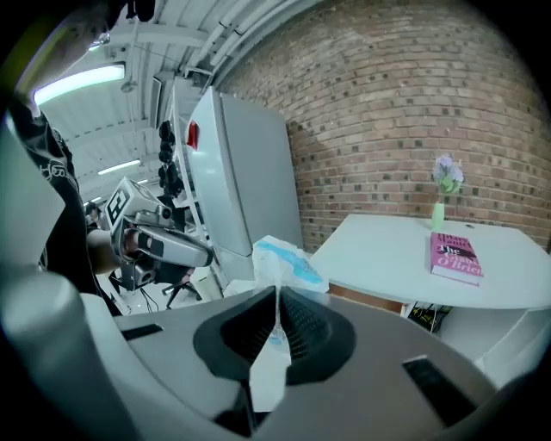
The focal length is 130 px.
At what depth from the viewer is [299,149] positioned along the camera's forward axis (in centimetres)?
93.6

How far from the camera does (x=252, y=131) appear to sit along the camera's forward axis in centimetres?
63.8

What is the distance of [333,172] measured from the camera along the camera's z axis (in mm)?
836

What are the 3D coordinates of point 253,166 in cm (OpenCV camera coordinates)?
(-12.7, -29.8, 67.0)

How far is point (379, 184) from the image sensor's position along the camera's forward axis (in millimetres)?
667

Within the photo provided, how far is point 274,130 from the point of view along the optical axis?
767 millimetres

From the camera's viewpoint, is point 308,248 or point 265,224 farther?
point 308,248

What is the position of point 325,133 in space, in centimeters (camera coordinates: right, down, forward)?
(33.5, -60.6, 76.9)

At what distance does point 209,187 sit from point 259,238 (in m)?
0.416

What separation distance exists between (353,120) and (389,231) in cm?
69.6

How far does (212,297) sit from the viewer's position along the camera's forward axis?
1076 millimetres

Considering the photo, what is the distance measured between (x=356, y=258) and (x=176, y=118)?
146.9cm

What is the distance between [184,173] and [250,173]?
0.618 meters

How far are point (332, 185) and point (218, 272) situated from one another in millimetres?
1215

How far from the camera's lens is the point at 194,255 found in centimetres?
14.0

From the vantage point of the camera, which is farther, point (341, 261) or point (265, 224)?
point (265, 224)

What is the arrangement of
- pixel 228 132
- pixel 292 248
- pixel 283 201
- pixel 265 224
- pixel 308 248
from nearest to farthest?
pixel 292 248
pixel 228 132
pixel 265 224
pixel 283 201
pixel 308 248

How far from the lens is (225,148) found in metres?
0.535

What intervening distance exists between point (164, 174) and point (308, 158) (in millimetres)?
1311

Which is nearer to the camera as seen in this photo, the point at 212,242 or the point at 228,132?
the point at 228,132

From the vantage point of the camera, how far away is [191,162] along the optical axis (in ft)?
2.578

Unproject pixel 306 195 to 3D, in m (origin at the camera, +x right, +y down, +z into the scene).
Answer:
(0.243, -0.209, 1.043)

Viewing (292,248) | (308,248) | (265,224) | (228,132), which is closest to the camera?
(292,248)
